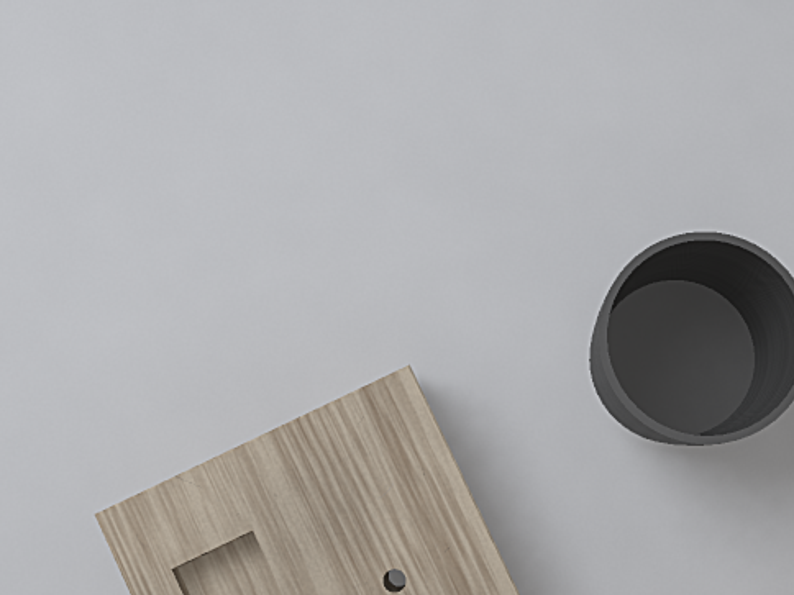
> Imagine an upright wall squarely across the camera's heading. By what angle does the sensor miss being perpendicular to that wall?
~10°
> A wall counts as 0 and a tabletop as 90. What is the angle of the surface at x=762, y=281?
~2°
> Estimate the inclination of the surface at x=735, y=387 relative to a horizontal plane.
~0°
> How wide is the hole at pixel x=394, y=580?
~0.5 cm
